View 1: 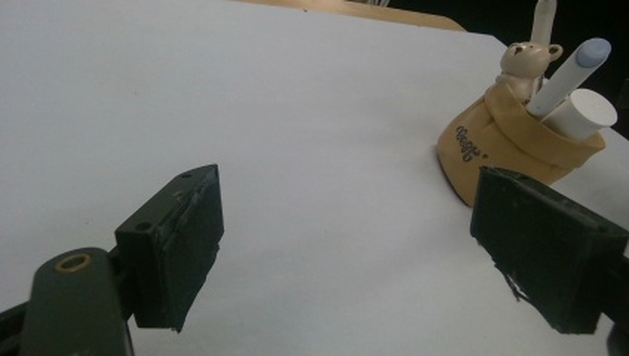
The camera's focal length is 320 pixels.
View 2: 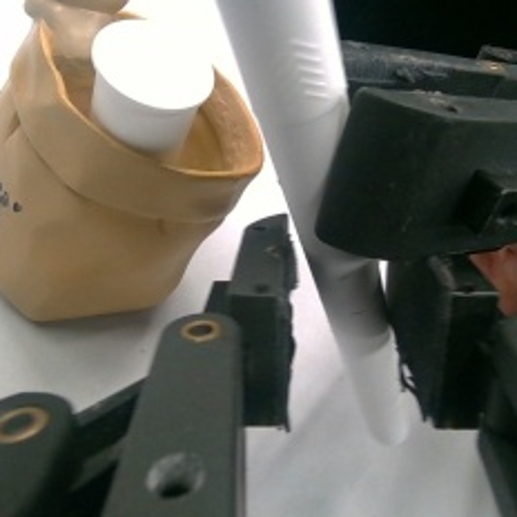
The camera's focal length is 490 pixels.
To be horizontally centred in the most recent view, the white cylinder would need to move right.
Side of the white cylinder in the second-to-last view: right.
